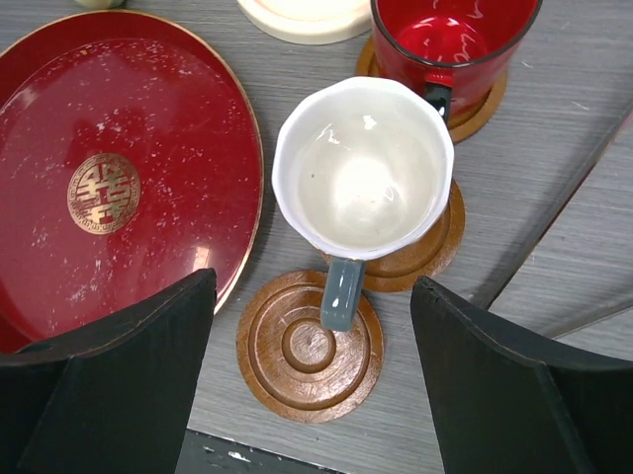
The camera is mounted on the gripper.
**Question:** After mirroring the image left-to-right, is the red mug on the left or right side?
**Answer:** Left

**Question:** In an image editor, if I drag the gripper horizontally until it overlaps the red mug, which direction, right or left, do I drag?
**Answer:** Right

